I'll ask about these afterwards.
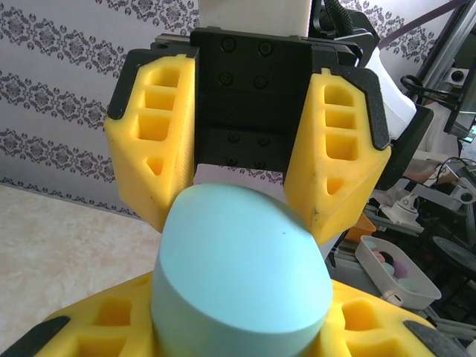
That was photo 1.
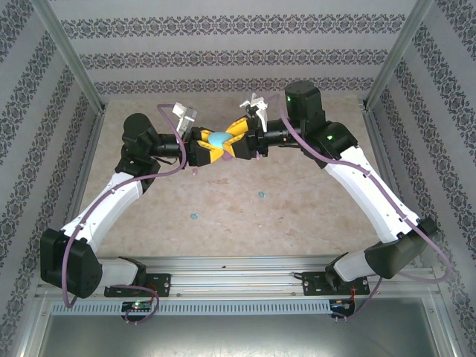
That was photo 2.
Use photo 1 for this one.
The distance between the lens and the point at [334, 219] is 9 centimeters.
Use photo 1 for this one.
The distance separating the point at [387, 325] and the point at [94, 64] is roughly 73 centimeters.
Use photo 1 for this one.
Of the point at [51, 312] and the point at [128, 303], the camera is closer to the point at [128, 303].
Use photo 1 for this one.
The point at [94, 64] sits 64 centimeters from the camera.
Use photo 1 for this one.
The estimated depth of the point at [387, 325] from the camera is 6 centimeters.
